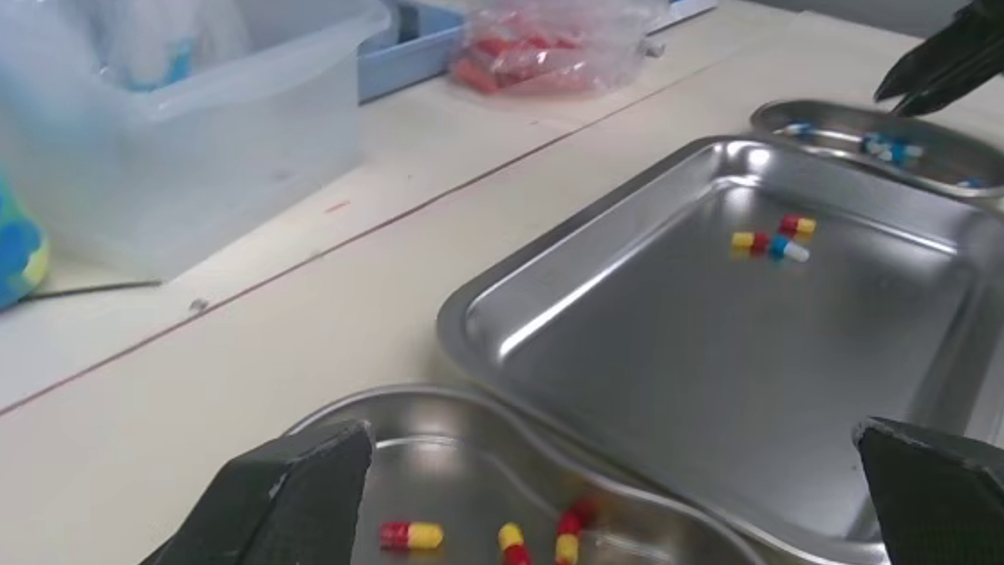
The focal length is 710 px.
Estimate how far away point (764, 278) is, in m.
0.370
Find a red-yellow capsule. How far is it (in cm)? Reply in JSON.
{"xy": [513, 556], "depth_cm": 22.5}
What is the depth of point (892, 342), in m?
0.332
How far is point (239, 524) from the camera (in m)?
0.066
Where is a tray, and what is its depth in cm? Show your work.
Pixel: (715, 372)
Endpoints: (569, 221), (994, 433)
Size in the image = sqrt((994 - 569)^2 + (433 - 221)^2) = 475 px
Actual size: about 20.9 cm
Distance = focal length * actual size / size in the image = 710 * 20.9 / 475 = 31.2 cm
